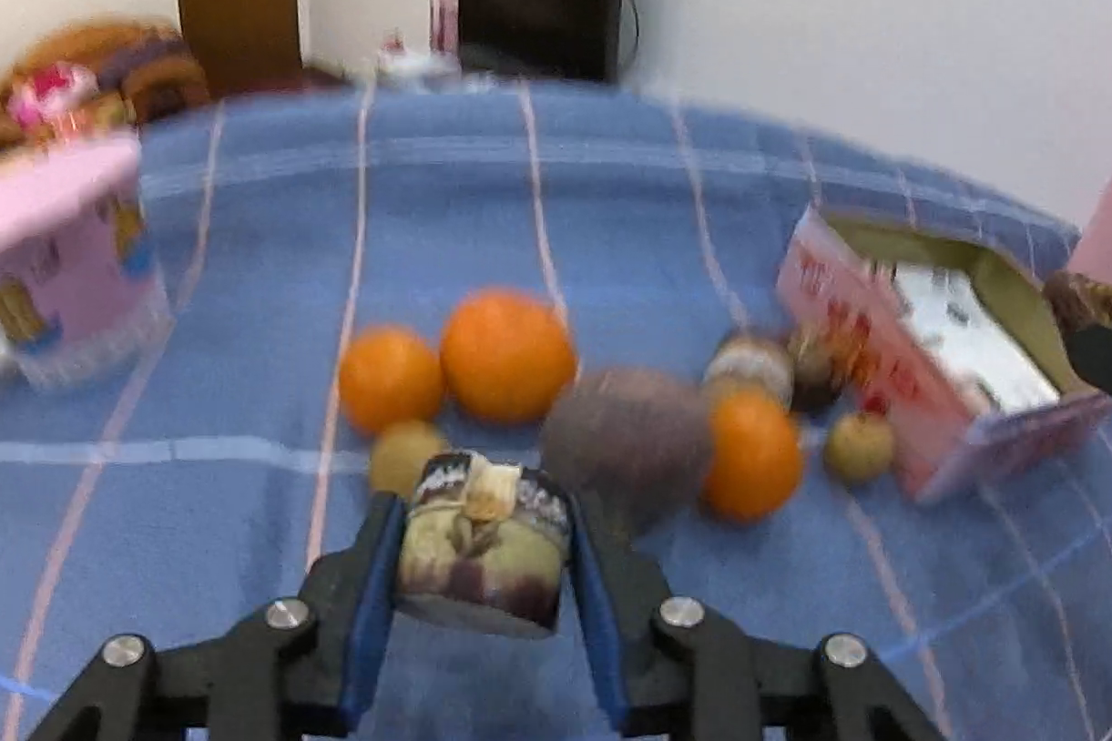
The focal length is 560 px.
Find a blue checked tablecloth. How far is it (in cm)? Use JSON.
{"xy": [137, 565], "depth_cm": 13.4}
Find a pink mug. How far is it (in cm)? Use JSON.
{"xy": [65, 274], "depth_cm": 16.8}
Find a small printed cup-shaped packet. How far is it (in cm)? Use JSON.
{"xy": [479, 556], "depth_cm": 9.1}
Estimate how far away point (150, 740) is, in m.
0.052
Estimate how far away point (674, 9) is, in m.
1.246
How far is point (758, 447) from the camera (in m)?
0.148
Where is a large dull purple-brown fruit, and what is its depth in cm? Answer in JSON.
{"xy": [625, 442], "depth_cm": 13.2}
